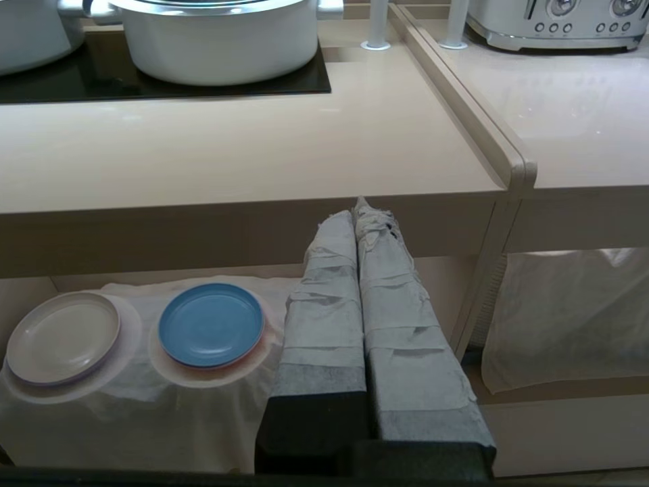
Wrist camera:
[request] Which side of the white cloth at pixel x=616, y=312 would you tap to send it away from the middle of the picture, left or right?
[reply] Left.
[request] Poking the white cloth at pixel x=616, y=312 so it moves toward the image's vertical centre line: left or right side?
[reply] Right.
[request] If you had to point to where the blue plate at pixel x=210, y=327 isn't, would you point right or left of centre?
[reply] Right.
